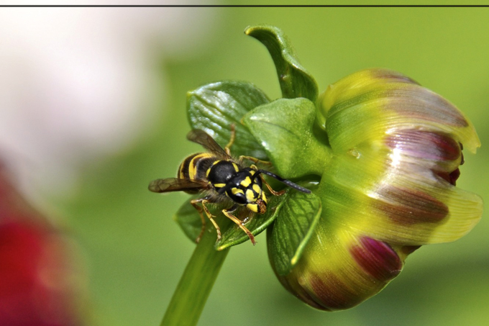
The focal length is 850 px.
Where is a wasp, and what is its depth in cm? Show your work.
Location: (221, 182)
Edge pixels: (152, 180), (309, 192)
Apparent span = √((309 - 152)² + (192 - 180)²) = 157 px
True span ≈ 1.4 cm
Distance = focal length × true span / apparent span = 850 × 1.4 / 157 = 7.6 cm
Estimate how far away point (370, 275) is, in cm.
6.7
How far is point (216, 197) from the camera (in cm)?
7.9
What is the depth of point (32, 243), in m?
0.103
